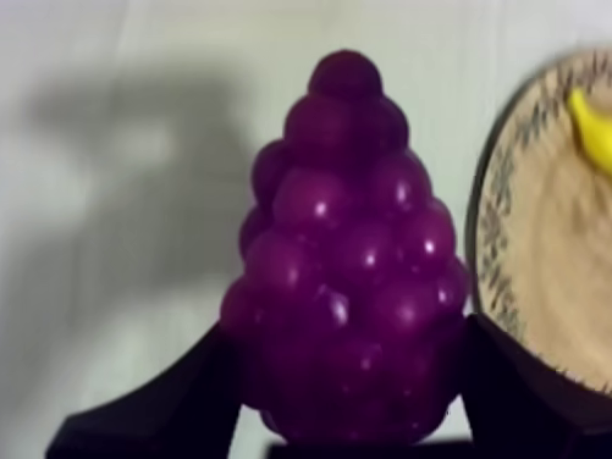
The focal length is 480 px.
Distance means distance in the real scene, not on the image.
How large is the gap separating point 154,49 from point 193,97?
51 millimetres

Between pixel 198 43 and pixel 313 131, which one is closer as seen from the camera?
pixel 313 131

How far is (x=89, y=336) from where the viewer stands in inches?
13.10

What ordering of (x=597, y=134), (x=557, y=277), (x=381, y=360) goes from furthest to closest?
(x=557, y=277) → (x=597, y=134) → (x=381, y=360)

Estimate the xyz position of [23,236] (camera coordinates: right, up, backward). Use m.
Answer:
(-0.225, -0.005, -0.328)

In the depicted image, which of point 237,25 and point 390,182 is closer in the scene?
point 390,182

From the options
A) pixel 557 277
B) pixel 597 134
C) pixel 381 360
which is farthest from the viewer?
pixel 557 277

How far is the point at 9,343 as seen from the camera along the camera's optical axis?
1.090 ft

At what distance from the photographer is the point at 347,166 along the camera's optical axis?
0.113 metres

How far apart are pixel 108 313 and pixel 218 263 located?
96mm

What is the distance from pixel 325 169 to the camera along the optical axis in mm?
113

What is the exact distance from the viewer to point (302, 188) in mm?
110

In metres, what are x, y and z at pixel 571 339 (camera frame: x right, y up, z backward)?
(0.216, -0.091, -0.336)

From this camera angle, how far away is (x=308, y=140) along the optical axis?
0.115m

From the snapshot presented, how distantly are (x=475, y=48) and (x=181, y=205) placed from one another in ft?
0.816

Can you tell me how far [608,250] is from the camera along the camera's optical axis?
0.336m

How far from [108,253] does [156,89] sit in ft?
0.410

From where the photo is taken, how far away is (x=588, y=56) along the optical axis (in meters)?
0.316

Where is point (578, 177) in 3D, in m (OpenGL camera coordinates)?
(0.217, 0.042, -0.331)

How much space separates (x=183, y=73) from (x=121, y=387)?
0.242 m

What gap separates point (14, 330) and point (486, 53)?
17.29 inches

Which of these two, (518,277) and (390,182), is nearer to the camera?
(390,182)

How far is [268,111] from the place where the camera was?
326 mm
